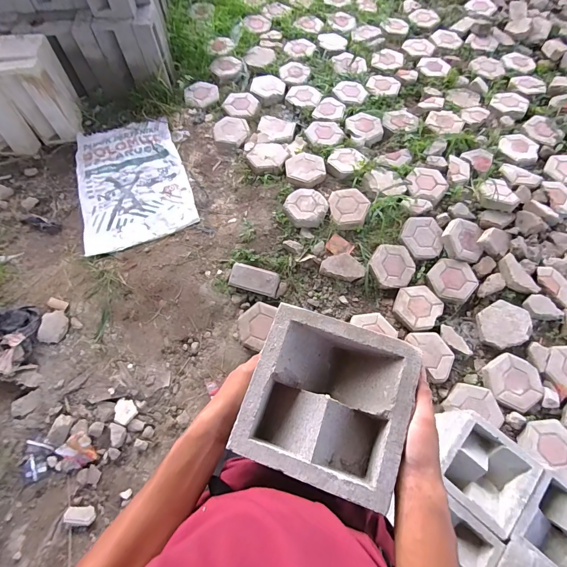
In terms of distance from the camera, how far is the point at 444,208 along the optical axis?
5.348ft

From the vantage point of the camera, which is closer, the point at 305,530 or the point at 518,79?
the point at 305,530

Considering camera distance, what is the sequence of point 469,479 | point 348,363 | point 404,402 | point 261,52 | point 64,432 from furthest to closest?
point 261,52
point 64,432
point 469,479
point 348,363
point 404,402

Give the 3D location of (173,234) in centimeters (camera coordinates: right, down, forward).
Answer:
(-52.4, -23.4, 164.9)

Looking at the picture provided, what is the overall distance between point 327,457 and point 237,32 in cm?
267.8

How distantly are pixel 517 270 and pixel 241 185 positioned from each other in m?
1.35

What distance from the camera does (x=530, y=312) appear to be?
4.799 feet

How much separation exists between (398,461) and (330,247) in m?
1.24

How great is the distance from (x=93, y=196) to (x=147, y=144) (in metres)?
0.42

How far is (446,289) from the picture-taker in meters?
1.48

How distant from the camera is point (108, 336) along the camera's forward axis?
1474mm

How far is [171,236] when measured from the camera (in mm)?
1639

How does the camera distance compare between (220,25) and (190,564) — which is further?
(220,25)

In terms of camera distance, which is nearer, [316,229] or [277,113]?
[316,229]

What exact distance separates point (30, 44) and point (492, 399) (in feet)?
8.73

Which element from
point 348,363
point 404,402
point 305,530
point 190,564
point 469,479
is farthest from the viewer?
point 469,479

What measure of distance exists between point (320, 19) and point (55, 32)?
63.31 inches

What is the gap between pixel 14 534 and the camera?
1231 millimetres

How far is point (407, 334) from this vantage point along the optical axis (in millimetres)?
1444

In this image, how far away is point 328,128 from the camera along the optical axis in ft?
6.14

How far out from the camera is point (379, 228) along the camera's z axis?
5.161 feet

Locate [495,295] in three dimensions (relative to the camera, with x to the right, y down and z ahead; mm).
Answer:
(935, 53, 1475)

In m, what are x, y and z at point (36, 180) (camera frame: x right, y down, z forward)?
(-1.300, -0.545, 1.839)
